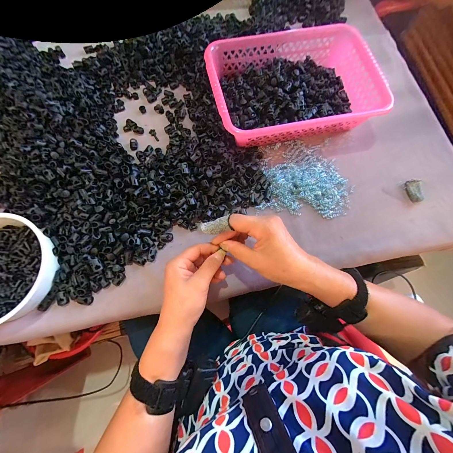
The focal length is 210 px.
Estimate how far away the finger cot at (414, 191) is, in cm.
40.4
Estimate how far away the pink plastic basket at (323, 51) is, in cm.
41.9
